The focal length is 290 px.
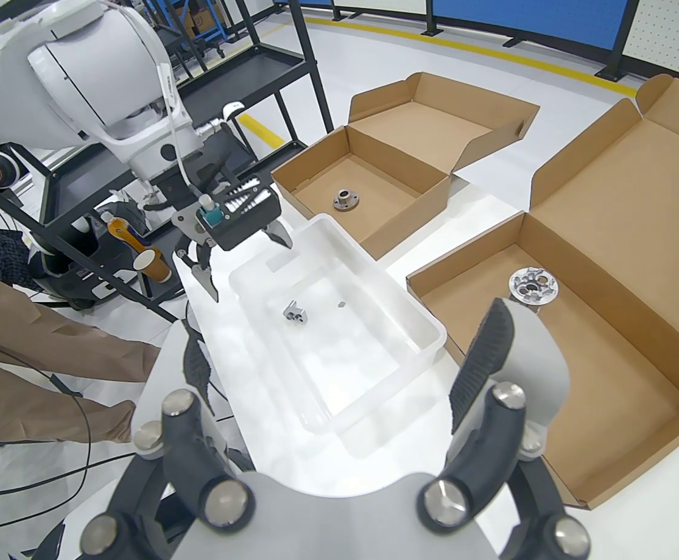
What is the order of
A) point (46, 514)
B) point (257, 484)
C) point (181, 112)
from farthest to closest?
point (46, 514)
point (181, 112)
point (257, 484)

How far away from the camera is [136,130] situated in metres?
0.278

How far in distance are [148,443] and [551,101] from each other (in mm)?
2044

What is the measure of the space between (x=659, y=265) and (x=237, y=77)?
1010 millimetres

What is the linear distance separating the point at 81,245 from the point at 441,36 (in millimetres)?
2689

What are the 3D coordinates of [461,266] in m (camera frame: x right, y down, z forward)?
(0.189, -0.015, 0.452)

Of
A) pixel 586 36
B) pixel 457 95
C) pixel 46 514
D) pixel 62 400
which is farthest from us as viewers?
pixel 586 36

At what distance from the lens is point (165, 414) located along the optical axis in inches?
3.01

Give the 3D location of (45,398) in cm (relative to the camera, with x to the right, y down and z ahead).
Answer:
(-79.6, 32.1, 76.3)

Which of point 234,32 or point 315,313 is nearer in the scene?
point 315,313

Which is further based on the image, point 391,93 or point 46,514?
point 46,514

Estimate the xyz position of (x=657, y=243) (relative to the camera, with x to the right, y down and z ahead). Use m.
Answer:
(0.389, -0.045, 0.323)

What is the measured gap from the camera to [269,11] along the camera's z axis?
11.107 ft

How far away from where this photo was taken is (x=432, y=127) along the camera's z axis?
0.635m

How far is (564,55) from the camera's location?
1630 millimetres

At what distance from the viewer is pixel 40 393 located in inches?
29.65

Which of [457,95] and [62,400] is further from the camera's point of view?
[62,400]

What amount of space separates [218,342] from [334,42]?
3.091 m

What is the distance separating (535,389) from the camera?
2.90 inches

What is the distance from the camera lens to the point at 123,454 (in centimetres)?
110.9

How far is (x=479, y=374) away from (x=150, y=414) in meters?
0.094

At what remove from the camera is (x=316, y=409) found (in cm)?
41.4

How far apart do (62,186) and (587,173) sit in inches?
44.86
